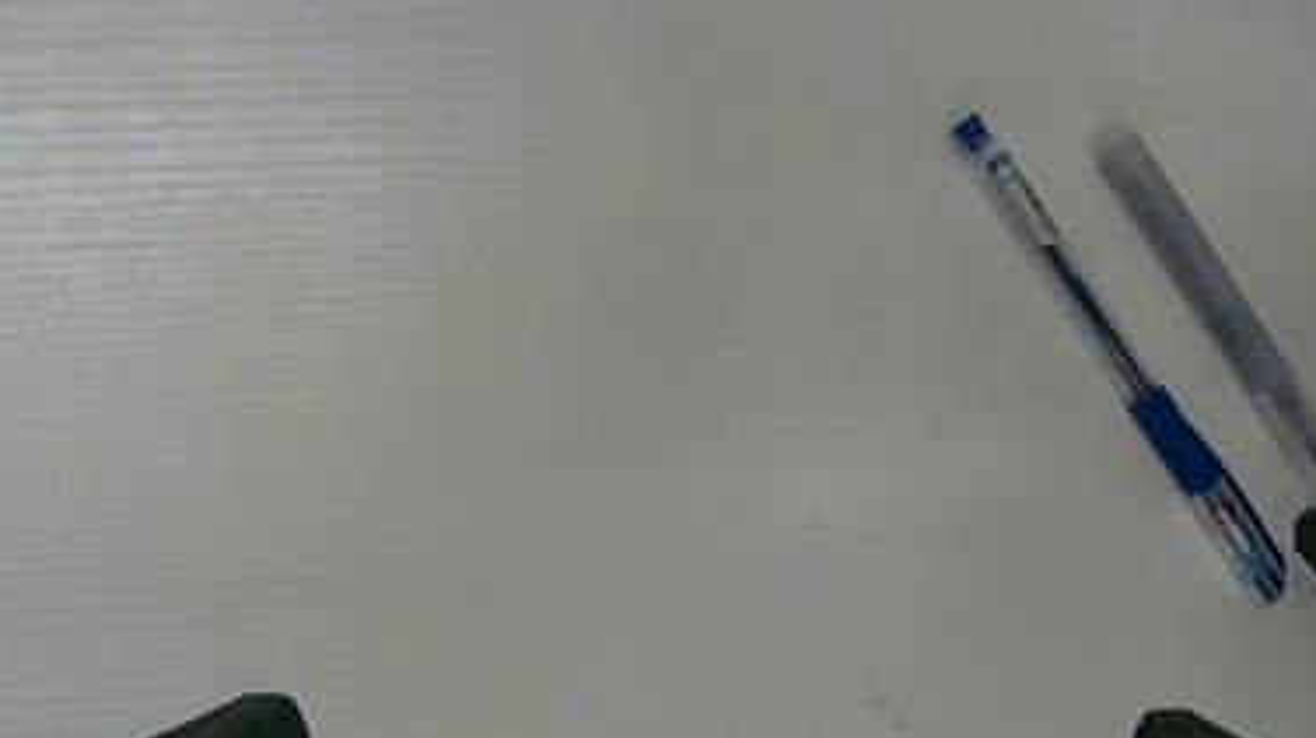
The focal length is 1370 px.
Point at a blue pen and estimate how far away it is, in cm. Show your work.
Location: (1188, 463)
Edge pixels: (963, 120), (1279, 594)
Size in pixels = √((1279 - 963)² + (594 - 120)²) = 570 px
Physical size ≈ 14.8 cm
Distance from the camera = focal length · physical size / size in pixels = 1370 · 14.8 / 570 = 35.6 cm
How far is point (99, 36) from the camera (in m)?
0.289
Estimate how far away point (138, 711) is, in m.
0.292
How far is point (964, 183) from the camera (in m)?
0.342
